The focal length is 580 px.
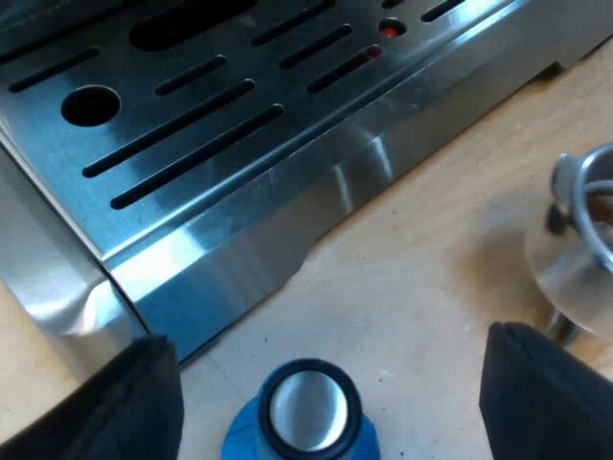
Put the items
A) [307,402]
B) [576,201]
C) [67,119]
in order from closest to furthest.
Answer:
[307,402] → [576,201] → [67,119]

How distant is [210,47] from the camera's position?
0.216 meters

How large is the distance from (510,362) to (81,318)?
0.112m

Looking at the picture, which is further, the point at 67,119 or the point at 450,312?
the point at 450,312

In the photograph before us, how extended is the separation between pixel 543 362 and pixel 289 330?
13.0 cm

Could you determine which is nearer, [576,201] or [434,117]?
[576,201]

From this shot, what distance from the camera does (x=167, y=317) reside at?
174 mm

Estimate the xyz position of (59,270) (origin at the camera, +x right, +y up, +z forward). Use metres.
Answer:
(-0.071, -0.007, 0.163)

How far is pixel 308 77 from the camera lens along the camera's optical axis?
0.210m

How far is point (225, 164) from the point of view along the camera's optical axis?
186 millimetres

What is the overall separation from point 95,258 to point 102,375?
2.87 inches

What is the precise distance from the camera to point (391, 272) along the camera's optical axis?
23.3cm

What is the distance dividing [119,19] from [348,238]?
0.399 feet

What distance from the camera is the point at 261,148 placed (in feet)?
0.625

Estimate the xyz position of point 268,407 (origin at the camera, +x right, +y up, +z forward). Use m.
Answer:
(-0.010, -0.037, 0.132)

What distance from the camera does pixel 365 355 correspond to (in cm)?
21.3

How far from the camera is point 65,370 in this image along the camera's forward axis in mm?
204

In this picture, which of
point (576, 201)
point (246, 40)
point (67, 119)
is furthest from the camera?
point (246, 40)

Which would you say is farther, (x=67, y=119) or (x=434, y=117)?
(x=434, y=117)

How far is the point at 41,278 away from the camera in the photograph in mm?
162

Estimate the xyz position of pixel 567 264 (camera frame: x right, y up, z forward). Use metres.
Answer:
(0.076, -0.006, 0.176)

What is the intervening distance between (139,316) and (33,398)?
64mm

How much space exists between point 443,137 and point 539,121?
7.6 centimetres
